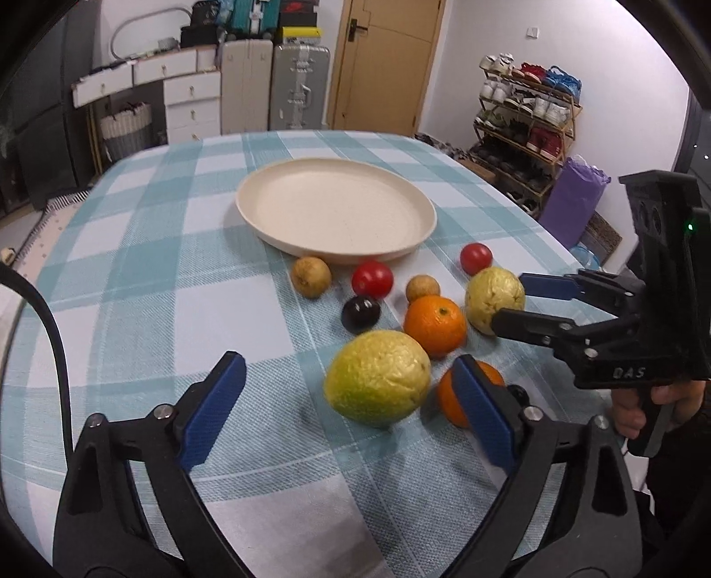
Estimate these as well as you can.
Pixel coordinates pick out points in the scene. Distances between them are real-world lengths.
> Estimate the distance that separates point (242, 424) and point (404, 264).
I get 20cm.
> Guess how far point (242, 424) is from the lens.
14cm.
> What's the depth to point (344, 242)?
That's 27cm.
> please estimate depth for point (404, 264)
27cm.
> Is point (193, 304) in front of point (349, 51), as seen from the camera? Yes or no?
Yes.
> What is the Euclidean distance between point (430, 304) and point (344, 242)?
Around 12cm, point to point.
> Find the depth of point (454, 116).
Around 209cm.
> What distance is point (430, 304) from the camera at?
Approximately 18cm.
